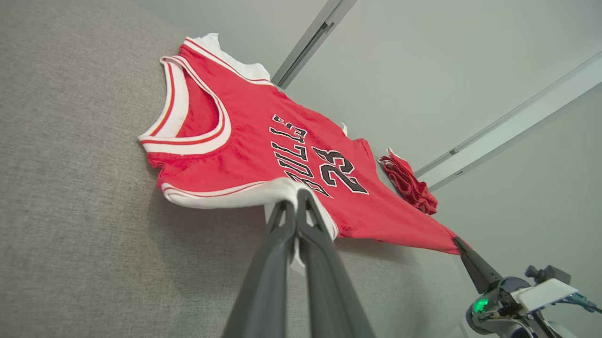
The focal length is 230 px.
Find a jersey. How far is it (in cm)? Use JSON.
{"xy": [241, 147], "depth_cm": 26.3}
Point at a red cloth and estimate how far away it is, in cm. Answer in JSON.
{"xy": [412, 188], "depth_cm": 54.2}
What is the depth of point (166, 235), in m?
0.173
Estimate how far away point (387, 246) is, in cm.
38.0
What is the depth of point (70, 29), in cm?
21.6
